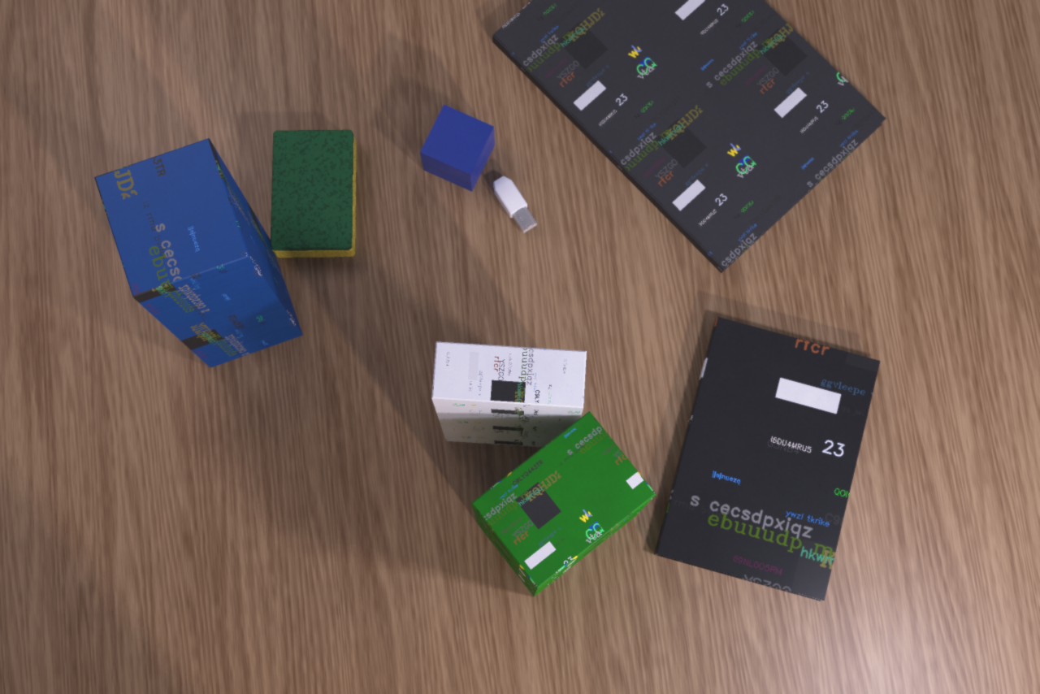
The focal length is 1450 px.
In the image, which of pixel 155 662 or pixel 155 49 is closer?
pixel 155 662

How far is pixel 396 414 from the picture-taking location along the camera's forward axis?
3.408ft

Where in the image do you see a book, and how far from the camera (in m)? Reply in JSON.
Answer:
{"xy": [768, 459], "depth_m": 1.019}

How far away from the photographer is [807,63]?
108.0 centimetres

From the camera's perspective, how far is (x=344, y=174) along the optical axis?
1.048m

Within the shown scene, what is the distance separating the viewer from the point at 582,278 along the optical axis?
106.0cm

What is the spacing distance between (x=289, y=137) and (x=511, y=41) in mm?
180

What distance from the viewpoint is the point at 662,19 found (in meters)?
1.086

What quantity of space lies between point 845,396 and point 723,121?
0.221 m

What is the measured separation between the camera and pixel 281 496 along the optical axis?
1.027 meters

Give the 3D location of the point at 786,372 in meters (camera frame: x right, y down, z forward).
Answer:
(0.190, 0.018, 1.032)

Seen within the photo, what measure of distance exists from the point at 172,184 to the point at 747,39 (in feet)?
1.514

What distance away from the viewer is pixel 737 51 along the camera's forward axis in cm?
108.1

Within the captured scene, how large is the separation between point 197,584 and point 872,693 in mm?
474

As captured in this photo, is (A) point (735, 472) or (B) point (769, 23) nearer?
(A) point (735, 472)

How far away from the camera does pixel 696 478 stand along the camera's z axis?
3.334 feet

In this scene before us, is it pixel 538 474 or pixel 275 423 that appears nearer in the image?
pixel 538 474

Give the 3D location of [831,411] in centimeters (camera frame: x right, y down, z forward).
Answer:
(22.0, 4.6, 102.6)
